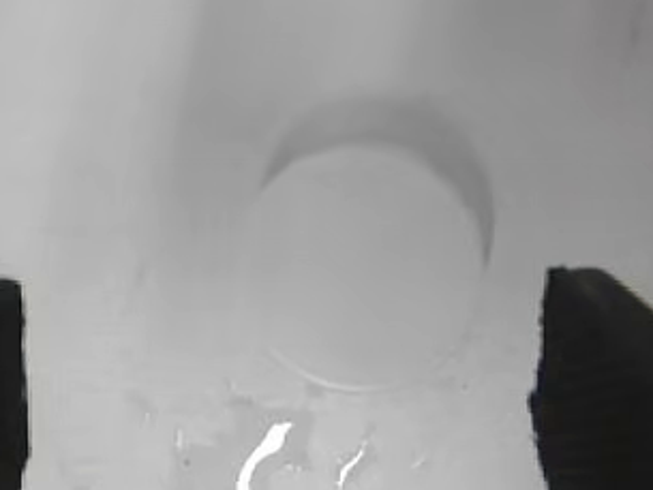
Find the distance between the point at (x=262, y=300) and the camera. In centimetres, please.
18 cm
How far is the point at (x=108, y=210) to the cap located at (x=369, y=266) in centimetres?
4 cm
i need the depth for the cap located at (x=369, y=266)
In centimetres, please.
17 cm
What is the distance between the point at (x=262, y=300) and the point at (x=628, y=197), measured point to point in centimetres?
6 cm
